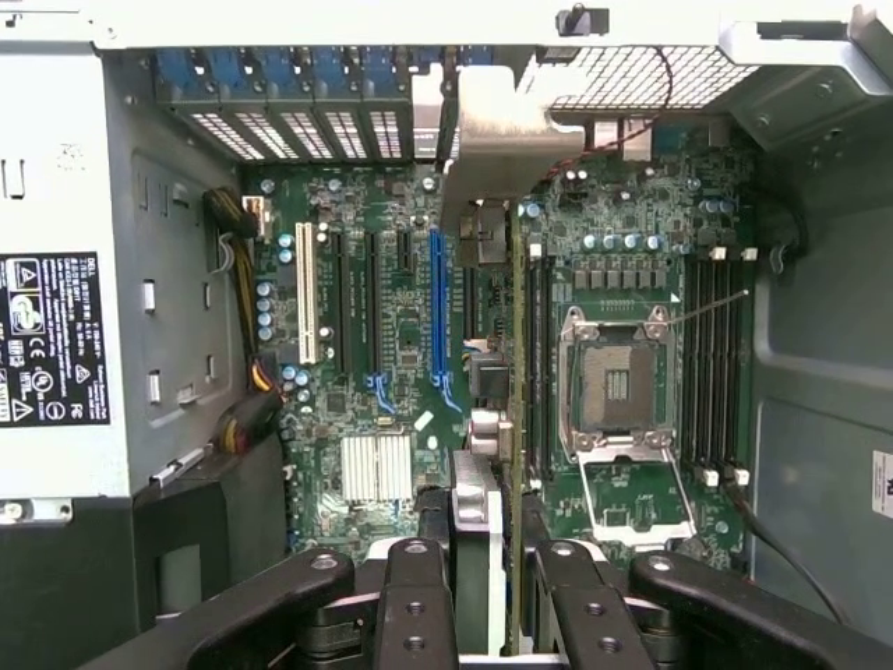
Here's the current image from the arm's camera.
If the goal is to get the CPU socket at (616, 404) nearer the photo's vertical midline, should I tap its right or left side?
Right
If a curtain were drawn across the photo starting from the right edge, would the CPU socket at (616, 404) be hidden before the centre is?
Yes
